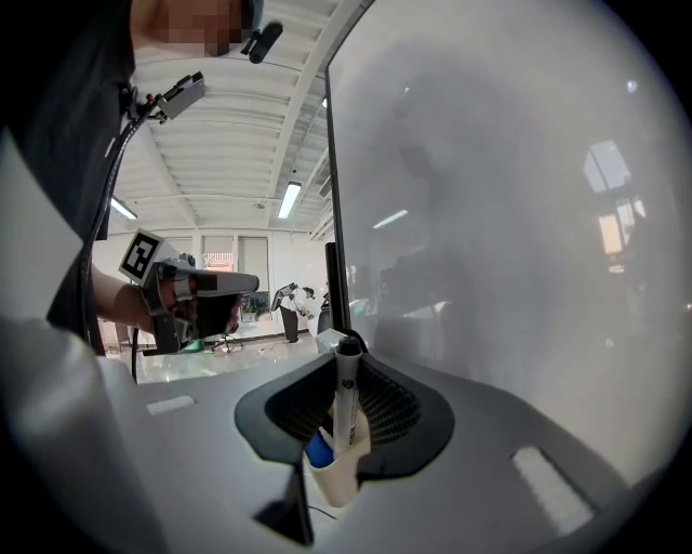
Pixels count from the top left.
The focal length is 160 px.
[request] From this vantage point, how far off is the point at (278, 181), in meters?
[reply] Looks like 2.276 meters.
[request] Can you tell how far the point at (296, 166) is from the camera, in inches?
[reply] It's about 79.7 inches away.
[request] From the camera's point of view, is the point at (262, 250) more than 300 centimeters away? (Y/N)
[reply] Y
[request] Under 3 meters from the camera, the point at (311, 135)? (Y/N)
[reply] Y
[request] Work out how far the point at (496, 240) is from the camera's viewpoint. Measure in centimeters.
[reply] Roughly 7.9 centimeters.
